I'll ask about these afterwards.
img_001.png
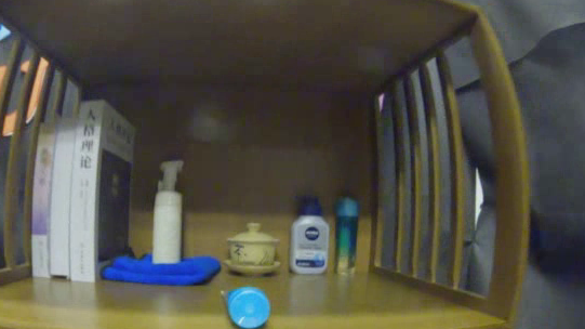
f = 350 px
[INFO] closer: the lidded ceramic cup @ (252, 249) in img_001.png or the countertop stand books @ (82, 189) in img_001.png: The countertop stand books.
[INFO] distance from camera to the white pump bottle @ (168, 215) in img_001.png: 50.3 cm.
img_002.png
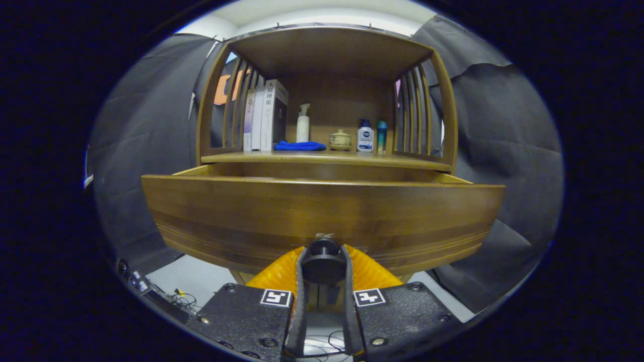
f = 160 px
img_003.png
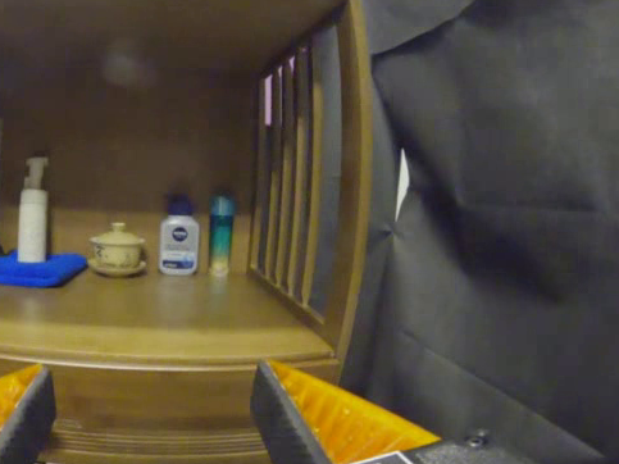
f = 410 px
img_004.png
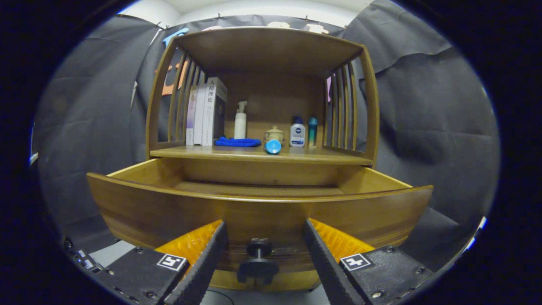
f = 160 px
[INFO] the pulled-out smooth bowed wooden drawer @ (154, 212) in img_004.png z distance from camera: 12.9 cm.
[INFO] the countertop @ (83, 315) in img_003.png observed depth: 37.2 cm.
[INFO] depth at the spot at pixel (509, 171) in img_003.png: 69.9 cm.
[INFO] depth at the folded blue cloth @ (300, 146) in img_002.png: 46.7 cm.
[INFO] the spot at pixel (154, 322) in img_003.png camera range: 39.1 cm.
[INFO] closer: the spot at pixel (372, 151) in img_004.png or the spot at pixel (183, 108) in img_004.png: The spot at pixel (372, 151) in img_004.png.
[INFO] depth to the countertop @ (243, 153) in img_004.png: 34.2 cm.
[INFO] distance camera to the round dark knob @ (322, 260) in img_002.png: 10.0 cm.
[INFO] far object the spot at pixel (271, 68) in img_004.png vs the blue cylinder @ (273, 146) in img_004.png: The spot at pixel (271, 68) in img_004.png.
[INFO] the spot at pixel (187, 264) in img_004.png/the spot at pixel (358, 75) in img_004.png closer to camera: The spot at pixel (187, 264) in img_004.png.
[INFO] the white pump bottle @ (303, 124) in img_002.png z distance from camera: 53.8 cm.
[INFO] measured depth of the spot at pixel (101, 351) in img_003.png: 29.7 cm.
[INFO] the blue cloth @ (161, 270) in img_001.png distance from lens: 39.4 cm.
